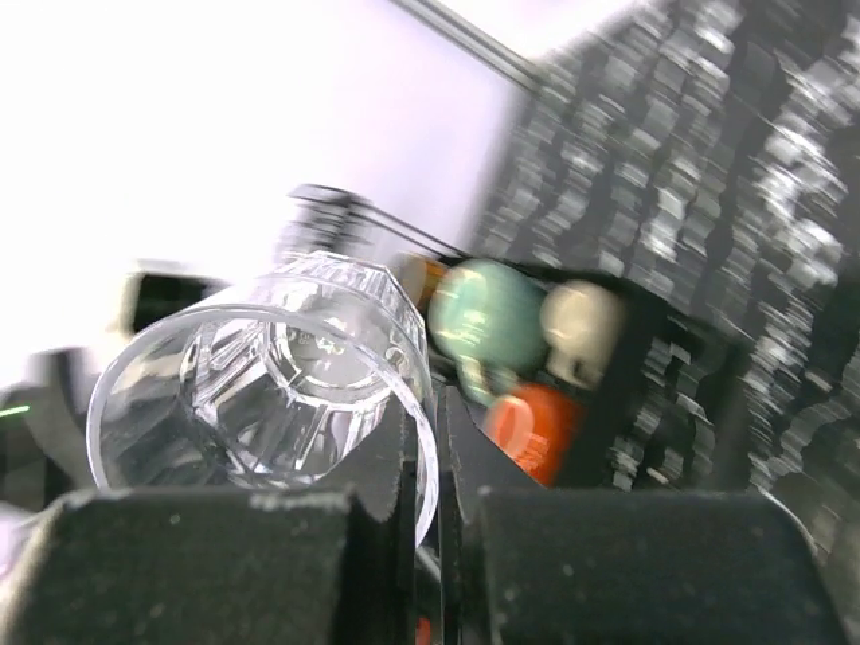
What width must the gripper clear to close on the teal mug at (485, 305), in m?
0.111 meters
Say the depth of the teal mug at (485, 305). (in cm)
48.7 centimeters
